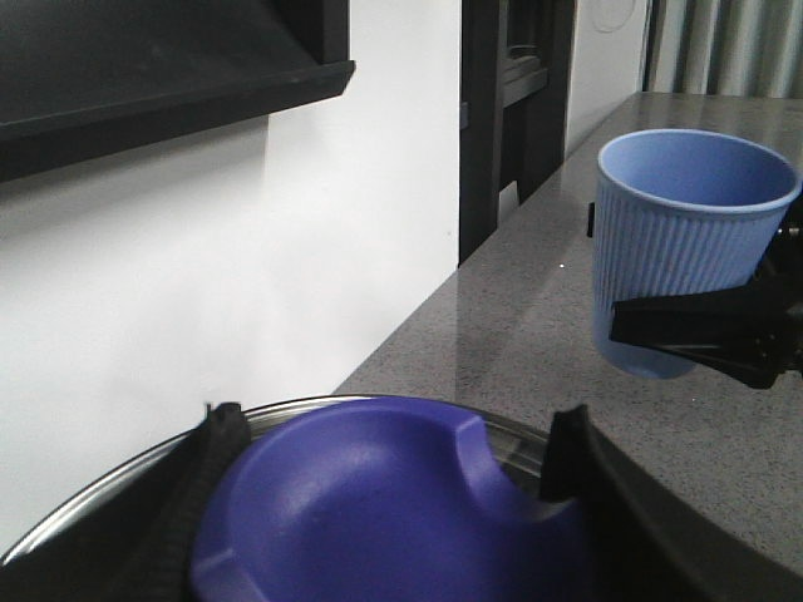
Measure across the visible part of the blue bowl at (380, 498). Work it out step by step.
Real size: about 5.1 cm
Opposite edges: (211, 499), (532, 499)
Size in the image = 532 - 211 = 321 px
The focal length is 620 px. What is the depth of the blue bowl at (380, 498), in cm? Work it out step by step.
Depth = focal length * real size / size in the image = 620 * 5.1 / 321 = 9.9 cm
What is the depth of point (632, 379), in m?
0.64
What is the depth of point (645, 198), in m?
0.26
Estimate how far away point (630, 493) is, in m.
0.08
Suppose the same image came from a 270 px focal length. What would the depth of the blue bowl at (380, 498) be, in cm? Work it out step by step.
Depth = focal length * real size / size in the image = 270 * 5.1 / 321 = 4.3 cm
